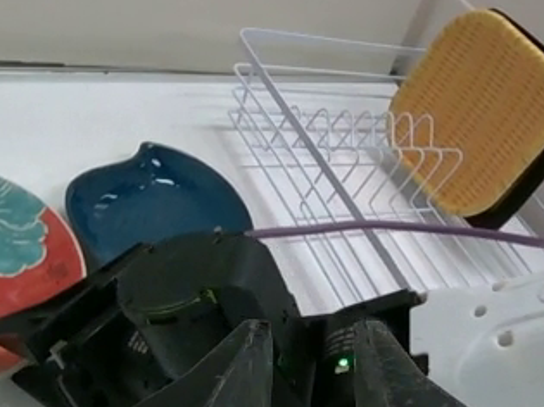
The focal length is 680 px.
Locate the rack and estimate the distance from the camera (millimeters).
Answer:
(332, 128), 854 millimeters

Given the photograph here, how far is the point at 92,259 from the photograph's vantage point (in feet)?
1.79

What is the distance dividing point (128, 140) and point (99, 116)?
0.04 metres

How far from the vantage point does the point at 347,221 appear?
2.394 feet

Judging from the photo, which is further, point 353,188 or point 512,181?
point 353,188

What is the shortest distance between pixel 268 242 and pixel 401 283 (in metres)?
0.14

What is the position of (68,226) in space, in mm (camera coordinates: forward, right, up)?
(551, -160, -19)

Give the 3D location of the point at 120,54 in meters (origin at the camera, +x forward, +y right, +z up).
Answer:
(0.805, -0.171, 0.169)

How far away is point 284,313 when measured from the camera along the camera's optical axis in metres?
0.33

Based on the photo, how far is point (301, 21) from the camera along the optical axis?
90.9 cm

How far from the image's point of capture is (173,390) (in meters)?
0.10

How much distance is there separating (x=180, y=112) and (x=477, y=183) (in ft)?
1.10

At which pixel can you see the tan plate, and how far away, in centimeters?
[487, 111], 72.2 centimeters

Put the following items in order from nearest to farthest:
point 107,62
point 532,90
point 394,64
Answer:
point 532,90, point 107,62, point 394,64

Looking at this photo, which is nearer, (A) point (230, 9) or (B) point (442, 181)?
(B) point (442, 181)

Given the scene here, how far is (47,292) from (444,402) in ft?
1.50

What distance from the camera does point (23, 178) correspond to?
23.97 inches

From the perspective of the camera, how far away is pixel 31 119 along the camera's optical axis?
0.67 m

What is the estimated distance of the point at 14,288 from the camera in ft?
1.66
